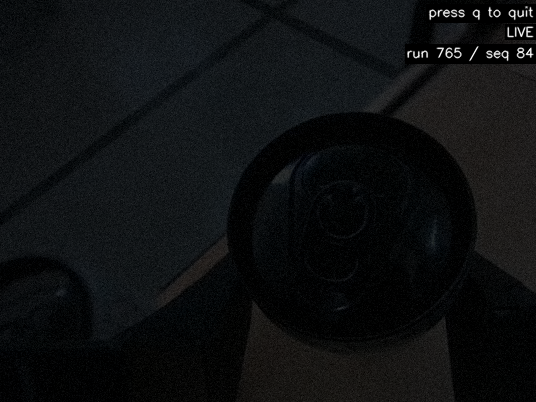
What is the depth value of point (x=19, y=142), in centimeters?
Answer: 172.8 cm.
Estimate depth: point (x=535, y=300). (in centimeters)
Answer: 6.9 cm.
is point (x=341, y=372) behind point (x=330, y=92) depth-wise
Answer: No.
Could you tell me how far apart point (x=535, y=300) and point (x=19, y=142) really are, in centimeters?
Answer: 207.2 cm.
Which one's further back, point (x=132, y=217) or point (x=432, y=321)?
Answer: Point (x=132, y=217).
